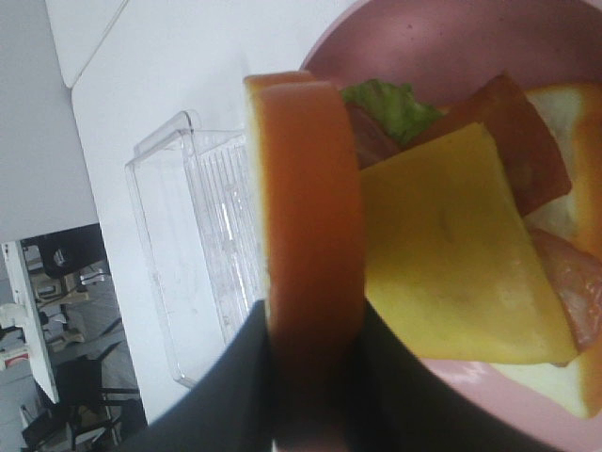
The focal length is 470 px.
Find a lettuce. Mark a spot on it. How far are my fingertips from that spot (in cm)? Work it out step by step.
Where the fingertips would meet: at (302, 331), depth ≈ 12.0 cm
Lettuce: at (389, 104), depth ≈ 18.9 cm
Ahead = object depth − fingertip depth = 18.9 − 12.0 = 6.9 cm
Right of the fingertips ≈ 3.5 cm
Down from the fingertips ≈ -7.3 cm
Distance = √(ahead² + right² + down²) = √(6.9² + 3.5² + (-7.3)²) = 10.6 cm
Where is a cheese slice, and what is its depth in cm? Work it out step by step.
Location: (458, 286)
Opposite edges: (403, 153), (489, 361)
Span in pixels = √((489 − 403)² + (361 − 153)²) = 225 px
Physical span ≈ 8.1 cm
Depth = focal length × physical span / span in pixels = 470 × 8.1 / 225 = 16.9 cm
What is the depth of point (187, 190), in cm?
42.6
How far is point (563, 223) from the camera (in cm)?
14.7
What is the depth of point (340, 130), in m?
0.092
